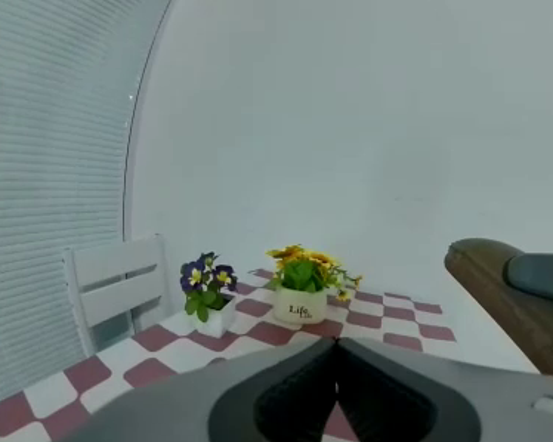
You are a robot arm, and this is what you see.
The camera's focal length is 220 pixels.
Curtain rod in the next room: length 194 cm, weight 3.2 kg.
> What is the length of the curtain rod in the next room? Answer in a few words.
194 cm
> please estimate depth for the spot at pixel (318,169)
I'd estimate 626 mm.
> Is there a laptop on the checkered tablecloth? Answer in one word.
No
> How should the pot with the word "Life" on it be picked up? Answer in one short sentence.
Grip it by the sides of the pot and keep it upright, without squeezing the flowers.
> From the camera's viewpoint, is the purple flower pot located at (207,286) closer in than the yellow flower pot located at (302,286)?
yes
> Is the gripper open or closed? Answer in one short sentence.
The gripper looks closed, with its black fingers meeting at the tips.
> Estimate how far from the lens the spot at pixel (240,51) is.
Close to 702 mm.
